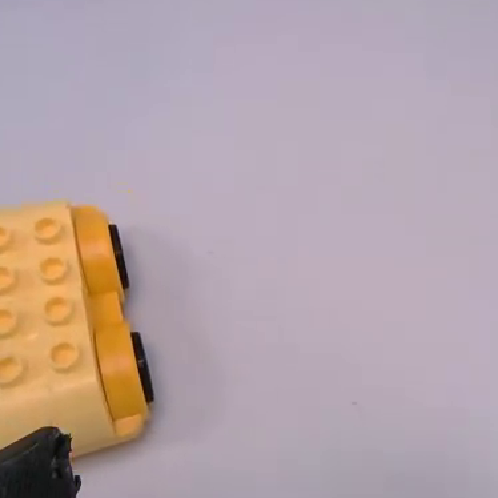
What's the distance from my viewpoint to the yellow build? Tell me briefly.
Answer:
Close to 17.0 centimetres.
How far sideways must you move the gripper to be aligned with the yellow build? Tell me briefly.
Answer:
I'd say 9.5 centimetres to the left.
